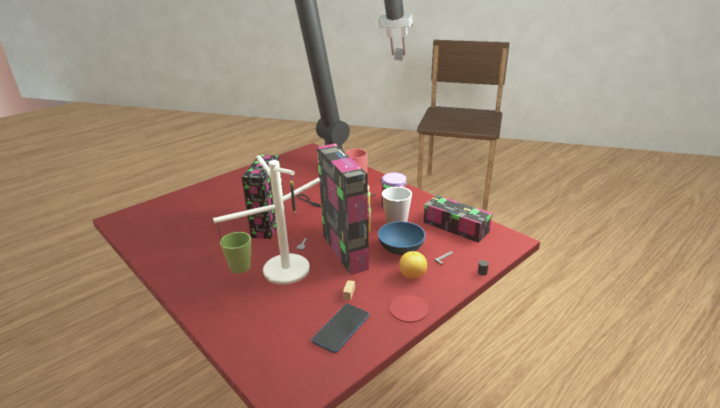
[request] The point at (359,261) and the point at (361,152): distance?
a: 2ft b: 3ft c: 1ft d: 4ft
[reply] a: 2ft
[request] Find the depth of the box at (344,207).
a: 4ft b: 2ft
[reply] a: 4ft
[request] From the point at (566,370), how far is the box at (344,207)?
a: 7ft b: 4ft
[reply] b: 4ft
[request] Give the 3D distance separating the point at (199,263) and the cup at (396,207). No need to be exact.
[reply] 2ft.
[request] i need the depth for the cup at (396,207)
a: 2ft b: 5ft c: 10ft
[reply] b: 5ft
